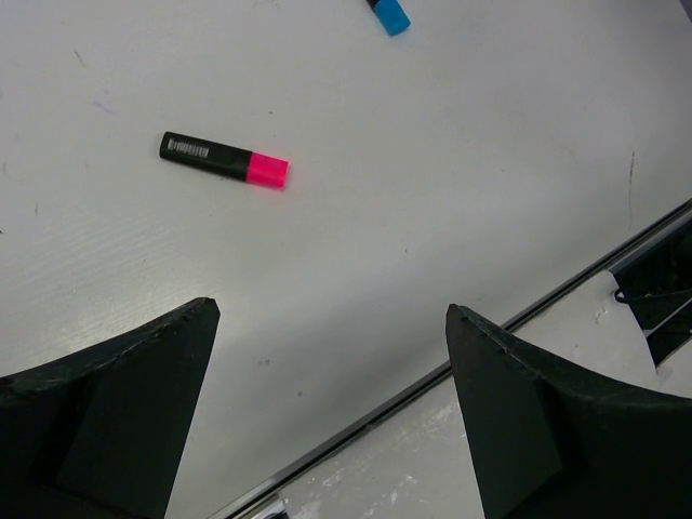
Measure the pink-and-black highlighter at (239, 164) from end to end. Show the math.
Actual size: about 10.4 cm
Endpoints: (161, 144), (285, 176)
Size in pixels = sqrt((285 - 161)^2 + (176 - 144)^2) = 128 px
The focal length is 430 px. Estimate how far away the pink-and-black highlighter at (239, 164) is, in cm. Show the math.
Depth = focal length * actual size / size in pixels = 430 * 10.4 / 128 = 34.9 cm
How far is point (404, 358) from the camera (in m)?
0.39
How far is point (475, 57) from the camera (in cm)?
46.2
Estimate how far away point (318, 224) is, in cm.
38.3
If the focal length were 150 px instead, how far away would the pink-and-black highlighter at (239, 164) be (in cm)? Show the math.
Depth = focal length * actual size / size in pixels = 150 * 10.4 / 128 = 12.2 cm
